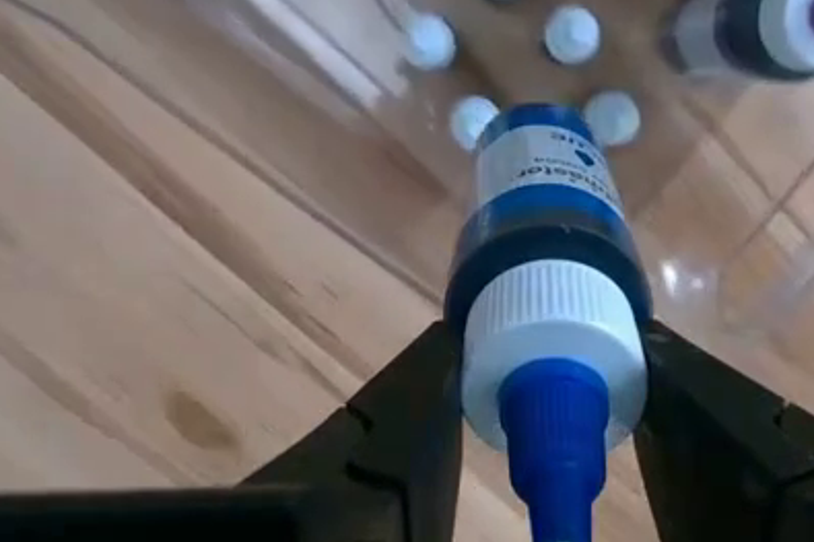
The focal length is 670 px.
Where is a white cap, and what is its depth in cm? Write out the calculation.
Pixel: (573, 25)
Opposite edges: (571, 5), (571, 64)
Span in pixels = 64 − 5 = 59 px
Real span ≈ 1.9 cm
Distance = focal length × real span ÷ span in pixels = 670 × 1.9 ÷ 59 = 21.6 cm
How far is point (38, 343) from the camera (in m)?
0.285
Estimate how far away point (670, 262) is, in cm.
28.3
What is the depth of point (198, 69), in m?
0.262
